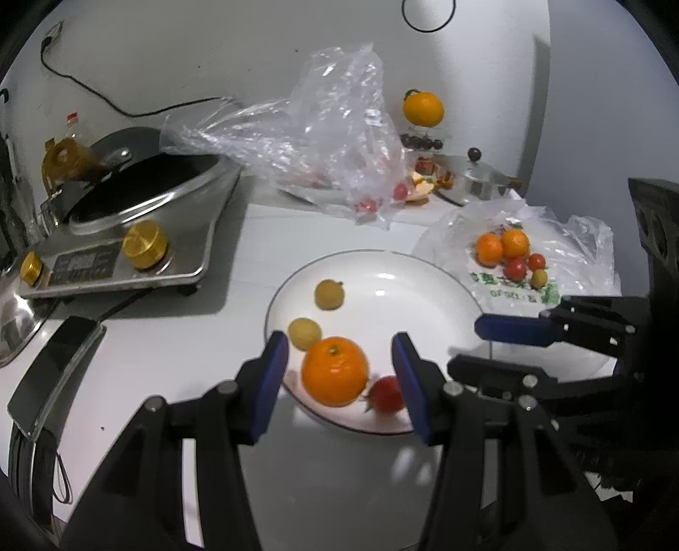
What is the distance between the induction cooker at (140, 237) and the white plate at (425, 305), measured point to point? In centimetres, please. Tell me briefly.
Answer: Just about 25.7cm.
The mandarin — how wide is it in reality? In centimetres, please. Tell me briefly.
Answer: 4.2cm or so.
